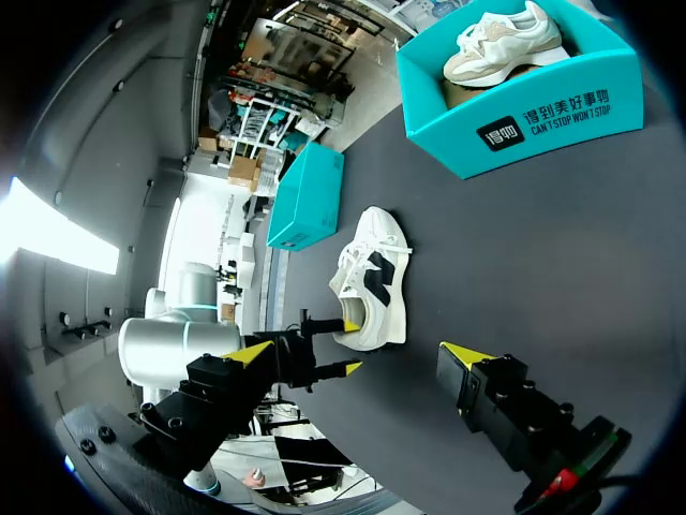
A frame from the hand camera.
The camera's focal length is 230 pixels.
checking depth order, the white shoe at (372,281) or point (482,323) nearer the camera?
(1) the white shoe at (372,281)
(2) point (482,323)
(2)

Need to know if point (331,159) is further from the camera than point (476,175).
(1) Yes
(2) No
(1)

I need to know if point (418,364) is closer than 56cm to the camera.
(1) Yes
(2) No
(1)

